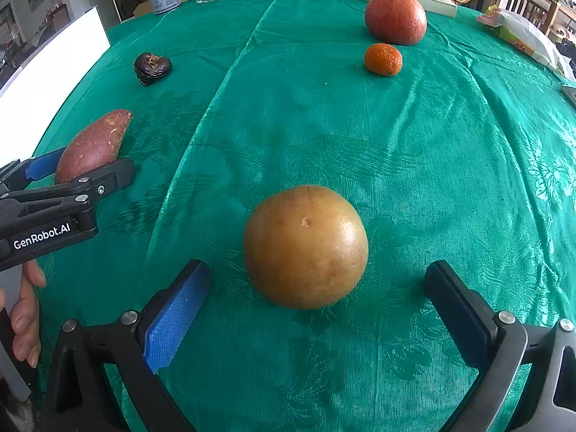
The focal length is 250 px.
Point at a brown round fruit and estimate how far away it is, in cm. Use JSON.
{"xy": [306, 247], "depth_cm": 7.4}
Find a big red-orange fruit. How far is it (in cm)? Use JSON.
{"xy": [395, 17], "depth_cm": 19.7}
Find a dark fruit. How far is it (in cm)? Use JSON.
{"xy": [151, 68], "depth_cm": 18.5}
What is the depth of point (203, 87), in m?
0.19
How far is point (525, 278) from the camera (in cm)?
10.1
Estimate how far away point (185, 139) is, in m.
0.15
